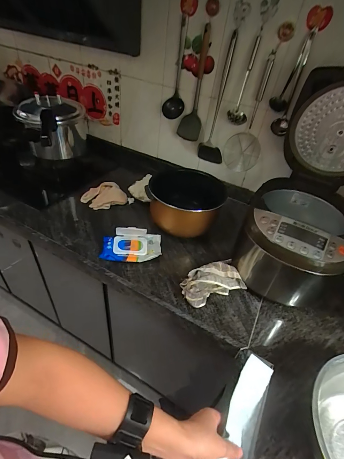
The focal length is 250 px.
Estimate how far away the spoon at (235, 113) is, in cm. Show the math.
Edge pixels: (261, 26), (243, 123)
Physical size across the view ≈ 32.5 cm
Apparent size = sqrt((261 - 243)^2 + (123 - 26)^2) = 99 px
Depth = focal length * physical size / apparent size = 250 * 32.5 / 99 = 82.1 cm
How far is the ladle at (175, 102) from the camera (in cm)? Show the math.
Edge pixels: (186, 17), (164, 117)
Physical size across the view ≈ 37.9 cm
Apparent size = sqrt((186 - 164)^2 + (117 - 17)^2) = 102 px
Depth = focal length * physical size / apparent size = 250 * 37.9 / 102 = 92.9 cm
